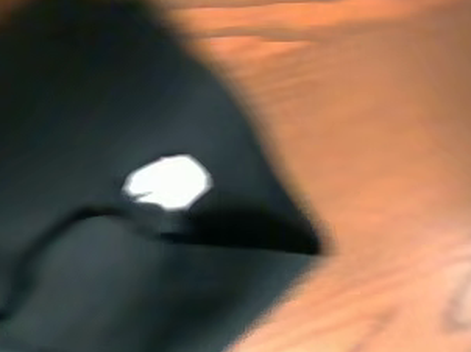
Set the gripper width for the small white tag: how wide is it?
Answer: 2.6 cm.
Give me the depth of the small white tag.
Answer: 26.2 cm.
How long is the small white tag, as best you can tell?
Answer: 4.6 cm.
